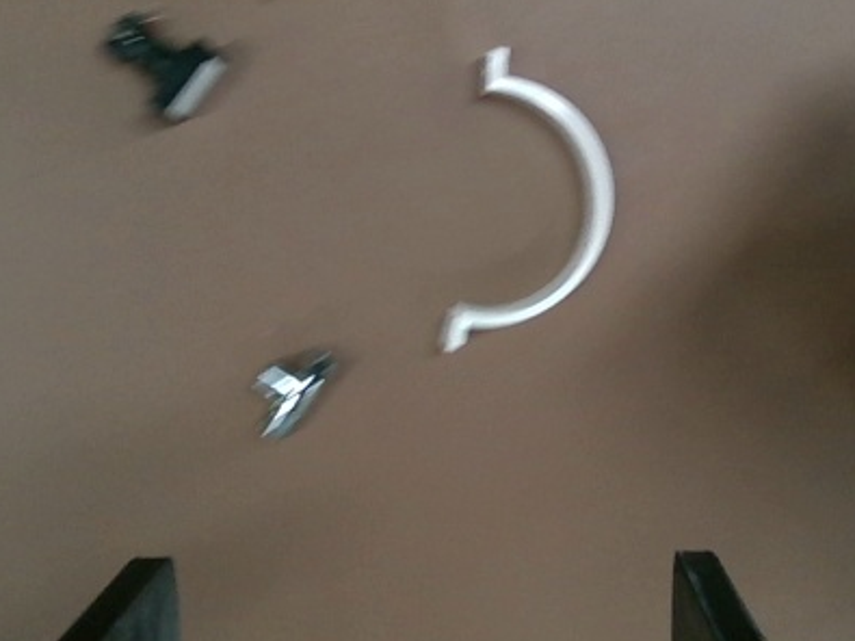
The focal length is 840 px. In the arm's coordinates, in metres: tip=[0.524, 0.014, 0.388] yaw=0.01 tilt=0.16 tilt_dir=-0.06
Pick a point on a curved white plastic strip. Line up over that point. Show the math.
Curved white plastic strip: pixel (464, 321)
Going straight down, the gripper lands at: (372, 293)
Error right in the picture ≈ 0.059 m
Error up in the picture ≈ -0.020 m
Picture right, in the arm's axes = (cos(yaw), sin(yaw)) = (cos(0.01), sin(0.01)) = (1.000, 0.010)
Picture up, in the arm's axes = (-sin(yaw), cos(yaw)) = (-0.010, 1.000)
Move = error right × picture right + error up × picture up = 0.059 × (1.000, 0.010) + (-0.020) × (-0.010, 1.000) = (0.059, -0.019) m
New position = tip + move = (0.524, 0.014) + (0.059, -0.019) = (0.583, -0.005) m
Distance to move = √(0.059² + (-0.019)²) = 0.062 m
Lined up before the move (within 0.02 m)? 0.062 ≥ 0.02, so no
